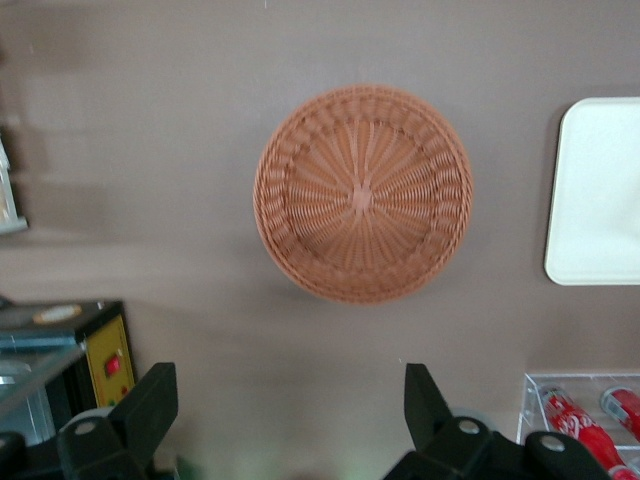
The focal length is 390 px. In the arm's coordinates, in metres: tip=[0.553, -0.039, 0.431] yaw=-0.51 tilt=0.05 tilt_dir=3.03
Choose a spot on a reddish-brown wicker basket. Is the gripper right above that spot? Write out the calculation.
Reddish-brown wicker basket: pixel (363, 192)
Spot straight below the gripper: (326, 227)
Offset right in the image ≈ 0.054 m
Offset up in the image ≈ 0.052 m
Image right, in the arm's axes = (cos(yaw), sin(yaw)) = (cos(-0.51), sin(-0.51)) = (0.873, -0.488)
Image up, in the arm's axes = (-sin(yaw), cos(yaw)) = (0.488, 0.873)
Move = offset right × image right + offset up × image up = 0.054 × (0.873, -0.488) + 0.052 × (0.488, 0.873) = (0.073, 0.019) m
Target = tip + move = (0.553, -0.039) + (0.073, 0.019) = (0.626, -0.020) m
Length of the move = √(0.073² + 0.019²) = 0.075 m
Lined up (within 0.02 m)? 0.075 ≥ 0.02, so no
